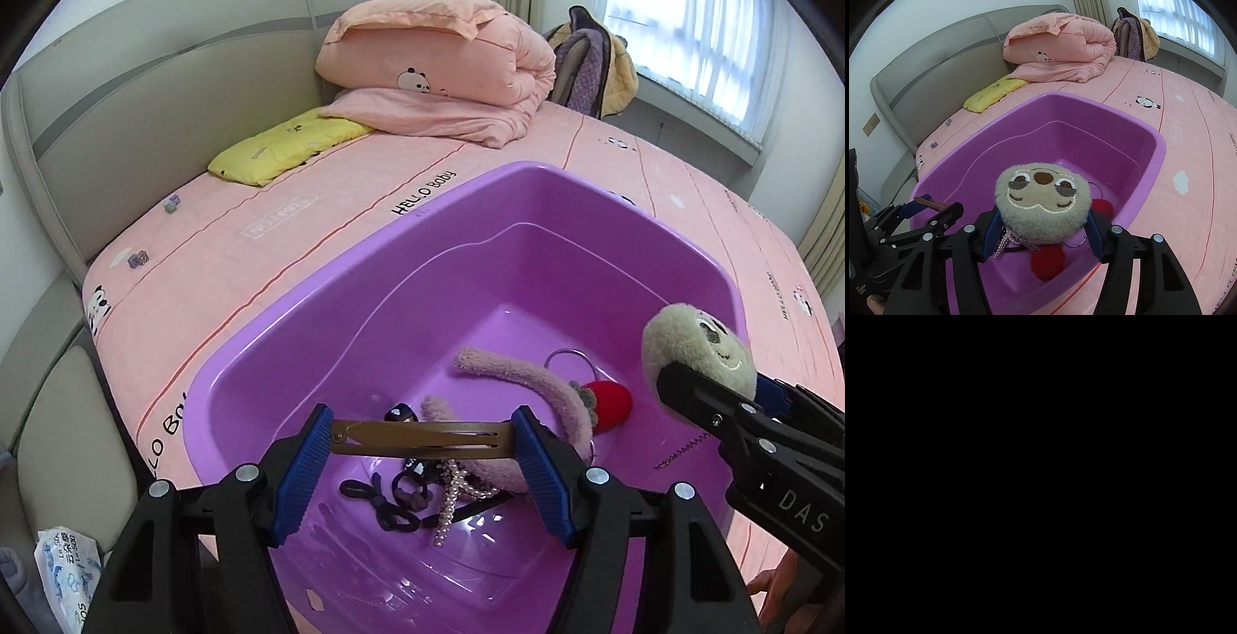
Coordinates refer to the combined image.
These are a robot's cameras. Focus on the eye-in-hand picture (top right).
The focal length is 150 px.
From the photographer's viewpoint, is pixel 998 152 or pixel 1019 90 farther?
pixel 1019 90

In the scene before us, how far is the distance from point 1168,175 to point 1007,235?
41.5 centimetres

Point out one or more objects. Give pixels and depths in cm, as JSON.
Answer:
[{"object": "plush sloth clip", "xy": [1043, 201], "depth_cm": 9.3}]

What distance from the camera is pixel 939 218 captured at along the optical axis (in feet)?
0.365

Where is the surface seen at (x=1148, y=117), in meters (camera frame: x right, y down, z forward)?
(0.391, -0.180, 0.436)

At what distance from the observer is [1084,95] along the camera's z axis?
610 millimetres

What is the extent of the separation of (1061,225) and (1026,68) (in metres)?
0.964

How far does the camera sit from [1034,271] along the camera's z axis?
18.9cm

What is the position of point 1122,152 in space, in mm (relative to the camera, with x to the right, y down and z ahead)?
(133, -22, 226)

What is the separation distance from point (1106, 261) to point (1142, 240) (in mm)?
27

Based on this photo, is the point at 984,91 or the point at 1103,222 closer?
the point at 1103,222

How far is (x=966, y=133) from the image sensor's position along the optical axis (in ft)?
2.014

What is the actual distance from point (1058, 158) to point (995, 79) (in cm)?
87.4

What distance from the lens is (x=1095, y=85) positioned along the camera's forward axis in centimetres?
66.1

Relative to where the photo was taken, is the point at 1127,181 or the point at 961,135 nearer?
the point at 1127,181

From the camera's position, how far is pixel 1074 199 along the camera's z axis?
3.76 inches

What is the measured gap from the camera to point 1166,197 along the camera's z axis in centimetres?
25.9

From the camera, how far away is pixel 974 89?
83.3 cm
